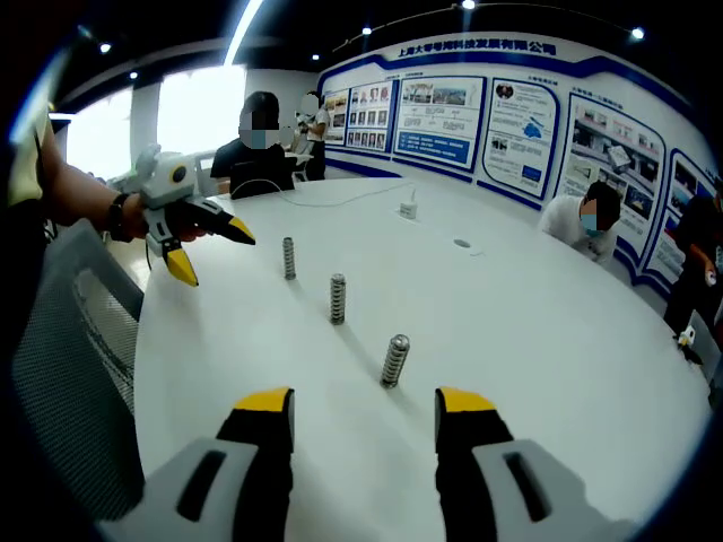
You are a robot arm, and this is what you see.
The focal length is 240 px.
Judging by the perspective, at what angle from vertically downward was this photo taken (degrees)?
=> 59
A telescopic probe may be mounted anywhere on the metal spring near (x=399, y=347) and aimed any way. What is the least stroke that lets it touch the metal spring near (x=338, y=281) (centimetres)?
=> 8
